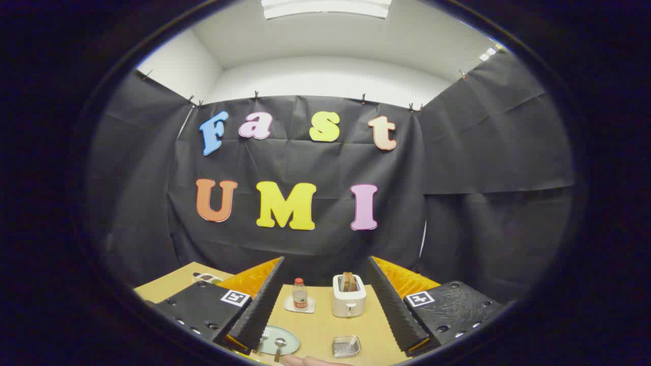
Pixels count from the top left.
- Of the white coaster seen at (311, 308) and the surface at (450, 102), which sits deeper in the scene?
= surface at (450, 102)
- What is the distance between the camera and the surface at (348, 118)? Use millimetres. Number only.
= 1002
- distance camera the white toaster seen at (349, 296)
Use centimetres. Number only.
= 46.8
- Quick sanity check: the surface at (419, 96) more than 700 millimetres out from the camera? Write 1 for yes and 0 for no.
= 1
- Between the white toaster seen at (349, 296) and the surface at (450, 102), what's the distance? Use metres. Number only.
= 1.246
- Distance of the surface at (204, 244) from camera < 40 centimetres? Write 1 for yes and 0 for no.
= 0
